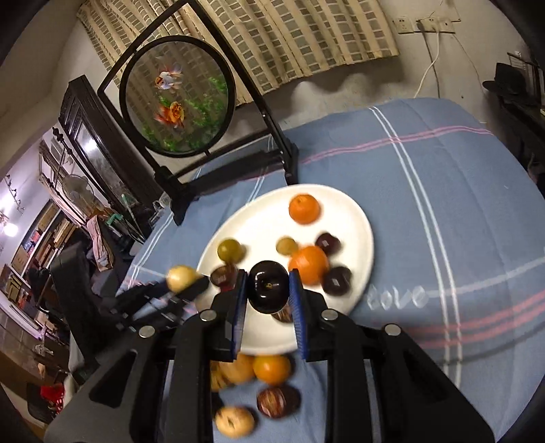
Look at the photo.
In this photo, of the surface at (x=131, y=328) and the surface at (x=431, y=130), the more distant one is the surface at (x=431, y=130).
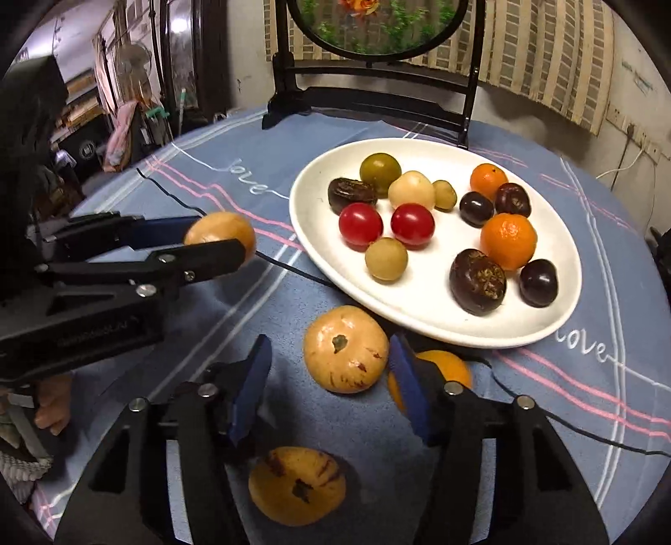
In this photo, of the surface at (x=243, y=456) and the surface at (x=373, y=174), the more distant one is the surface at (x=373, y=174).
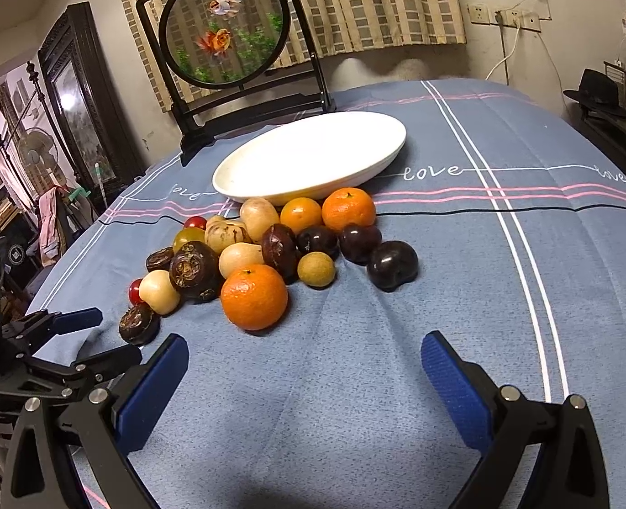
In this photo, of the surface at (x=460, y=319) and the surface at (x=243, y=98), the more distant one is the surface at (x=243, y=98).
